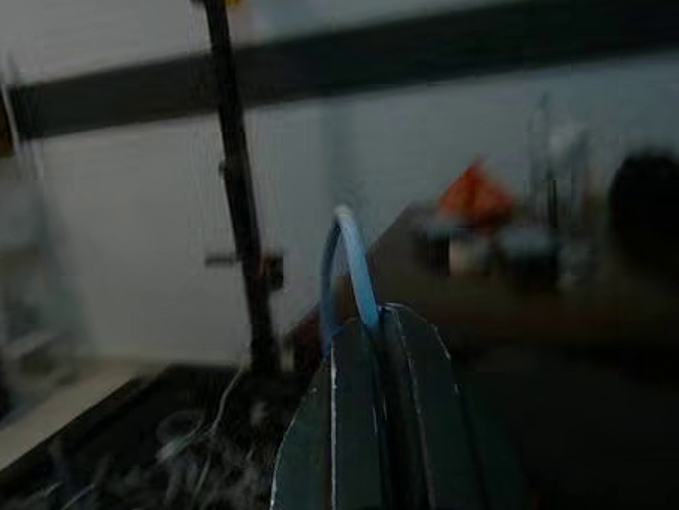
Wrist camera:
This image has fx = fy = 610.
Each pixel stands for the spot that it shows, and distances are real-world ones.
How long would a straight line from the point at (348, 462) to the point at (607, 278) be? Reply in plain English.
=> I get 891 millimeters.
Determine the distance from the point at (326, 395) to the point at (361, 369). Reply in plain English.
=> Roughly 7 millimeters in a straight line.
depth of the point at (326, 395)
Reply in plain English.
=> Maybe 85 millimeters.
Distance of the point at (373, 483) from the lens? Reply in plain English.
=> The camera is 71 millimeters from the point at (373, 483).
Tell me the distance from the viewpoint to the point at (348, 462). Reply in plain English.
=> It's 74 millimeters away.
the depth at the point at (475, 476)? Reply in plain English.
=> The depth is 72 millimeters.
